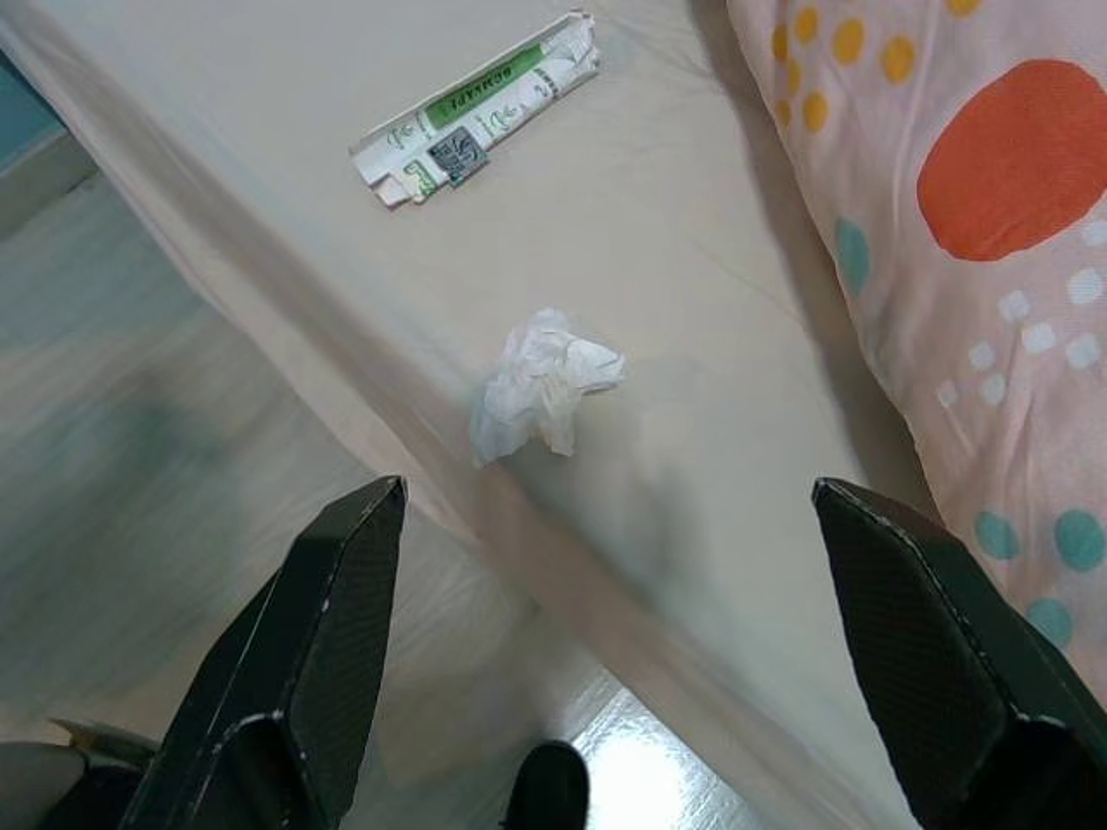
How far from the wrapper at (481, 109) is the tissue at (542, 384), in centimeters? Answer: Around 16.6 centimeters
